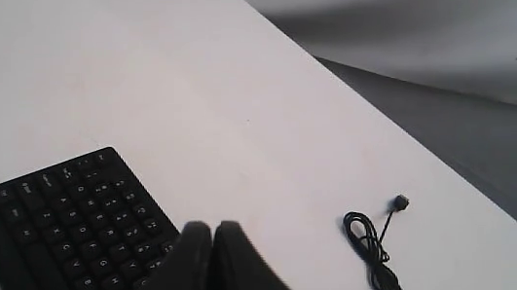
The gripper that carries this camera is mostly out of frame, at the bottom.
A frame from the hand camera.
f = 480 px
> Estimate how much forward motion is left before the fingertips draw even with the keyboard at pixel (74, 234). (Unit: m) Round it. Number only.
0.26
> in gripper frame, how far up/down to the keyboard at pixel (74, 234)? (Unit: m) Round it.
down 0.14
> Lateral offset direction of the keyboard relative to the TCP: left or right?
left
